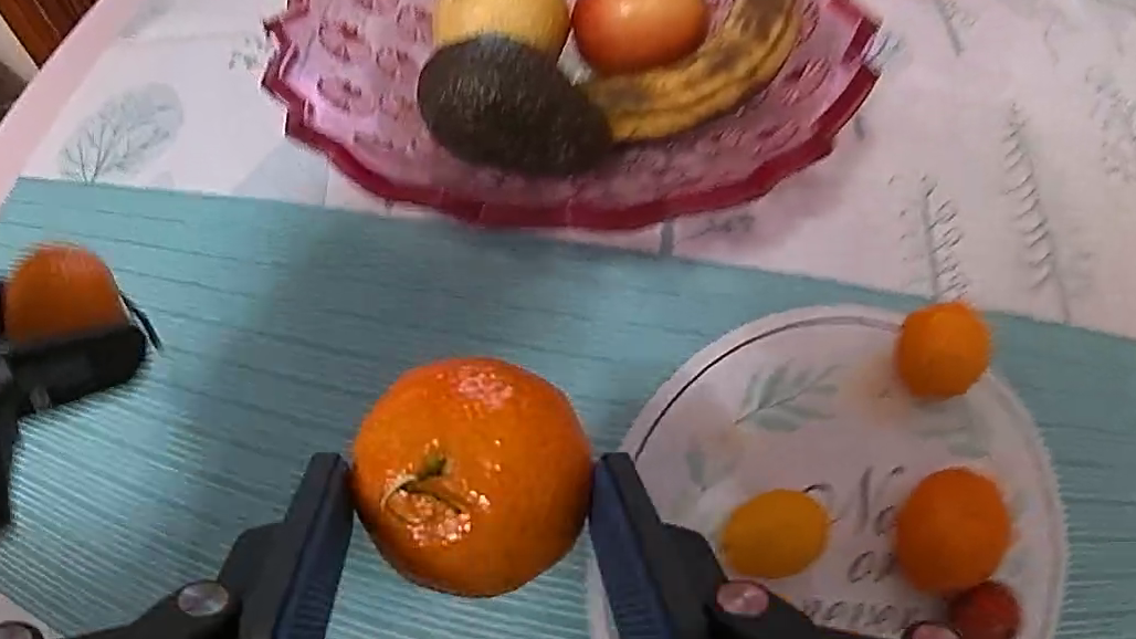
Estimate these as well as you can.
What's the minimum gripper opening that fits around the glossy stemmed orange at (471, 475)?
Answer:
4 cm
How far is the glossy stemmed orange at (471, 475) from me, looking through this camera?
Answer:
11 cm
